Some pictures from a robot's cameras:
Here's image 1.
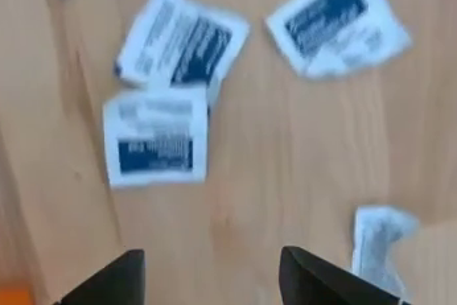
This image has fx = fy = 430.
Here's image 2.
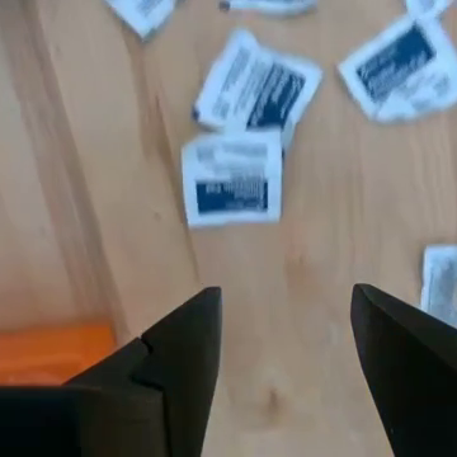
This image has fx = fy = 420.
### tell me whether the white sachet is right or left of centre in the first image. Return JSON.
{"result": "right"}

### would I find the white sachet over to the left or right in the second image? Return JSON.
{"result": "right"}

